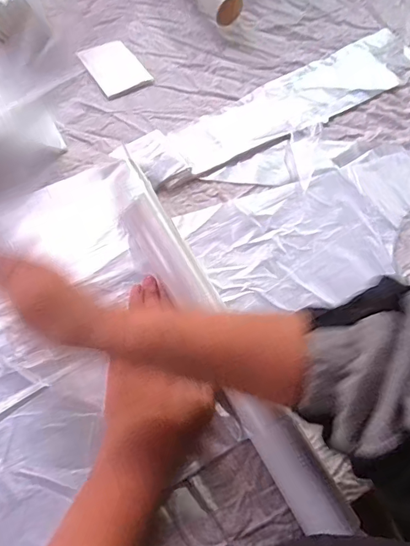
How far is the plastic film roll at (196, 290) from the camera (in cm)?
37.9
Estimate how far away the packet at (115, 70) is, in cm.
53.4
